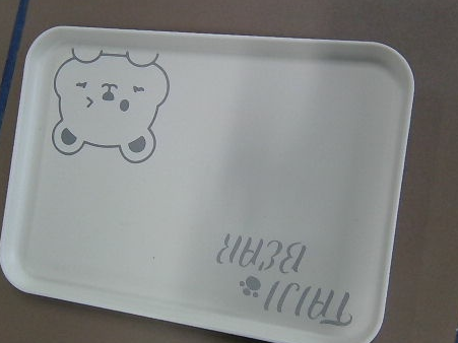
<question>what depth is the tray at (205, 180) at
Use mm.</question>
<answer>366 mm</answer>
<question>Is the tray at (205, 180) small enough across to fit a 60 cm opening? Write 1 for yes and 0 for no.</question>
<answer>1</answer>
